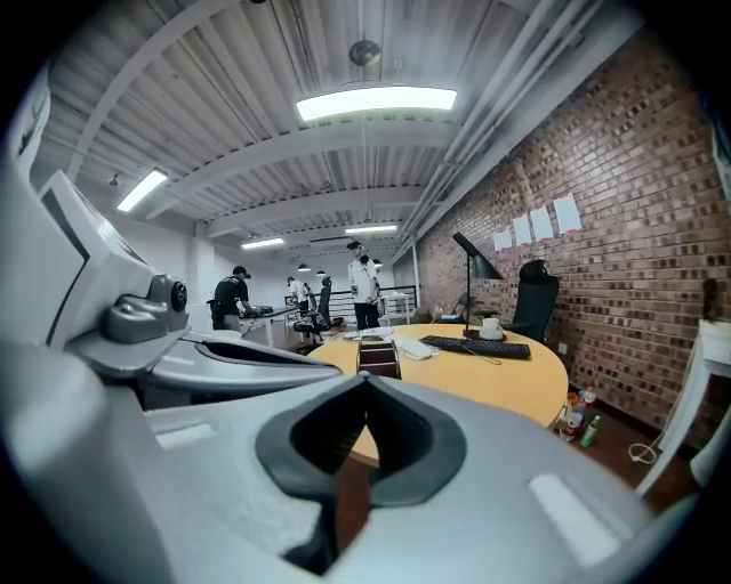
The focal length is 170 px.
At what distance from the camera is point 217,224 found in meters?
3.309

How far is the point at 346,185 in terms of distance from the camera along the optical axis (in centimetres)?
307.8

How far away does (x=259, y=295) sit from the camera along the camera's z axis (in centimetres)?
498.6

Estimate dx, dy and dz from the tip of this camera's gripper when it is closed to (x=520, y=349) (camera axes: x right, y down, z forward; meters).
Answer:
(0.555, 0.158, 0.375)

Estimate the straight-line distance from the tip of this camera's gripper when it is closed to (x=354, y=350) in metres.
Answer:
0.702

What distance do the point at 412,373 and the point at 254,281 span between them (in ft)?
19.132

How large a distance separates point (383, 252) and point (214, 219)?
4.820 m

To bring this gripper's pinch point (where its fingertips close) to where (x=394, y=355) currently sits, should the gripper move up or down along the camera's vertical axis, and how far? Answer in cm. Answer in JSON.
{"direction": "down", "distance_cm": 11.4}

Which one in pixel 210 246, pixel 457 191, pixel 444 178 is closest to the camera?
pixel 444 178

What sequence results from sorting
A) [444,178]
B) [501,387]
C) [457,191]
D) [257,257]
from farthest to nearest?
[257,257], [457,191], [444,178], [501,387]

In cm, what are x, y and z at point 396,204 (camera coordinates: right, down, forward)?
(61.3, -179.0, 333.4)

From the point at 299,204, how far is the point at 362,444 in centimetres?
389.4

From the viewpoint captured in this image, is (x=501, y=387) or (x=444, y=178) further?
(x=444, y=178)

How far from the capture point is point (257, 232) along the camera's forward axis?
14.782 feet

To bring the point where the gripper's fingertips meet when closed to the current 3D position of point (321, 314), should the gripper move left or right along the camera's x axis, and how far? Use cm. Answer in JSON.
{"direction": "left", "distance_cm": 74.0}

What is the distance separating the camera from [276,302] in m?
5.054

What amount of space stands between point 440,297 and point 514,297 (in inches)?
89.56

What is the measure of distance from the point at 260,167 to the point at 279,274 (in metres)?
3.411

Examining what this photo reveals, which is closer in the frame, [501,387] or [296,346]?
[501,387]

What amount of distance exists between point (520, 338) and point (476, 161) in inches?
103.13

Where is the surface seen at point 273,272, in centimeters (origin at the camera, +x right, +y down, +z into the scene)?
(-294.1, -59.5, 502.1)

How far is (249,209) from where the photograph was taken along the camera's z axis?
3.268 m

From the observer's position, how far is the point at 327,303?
279.3 centimetres

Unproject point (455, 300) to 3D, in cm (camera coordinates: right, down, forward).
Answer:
(174.6, 19.2, 321.5)

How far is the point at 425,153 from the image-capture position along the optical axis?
7.318 ft

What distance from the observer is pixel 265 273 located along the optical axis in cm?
499.7

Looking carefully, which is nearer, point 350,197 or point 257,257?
point 350,197
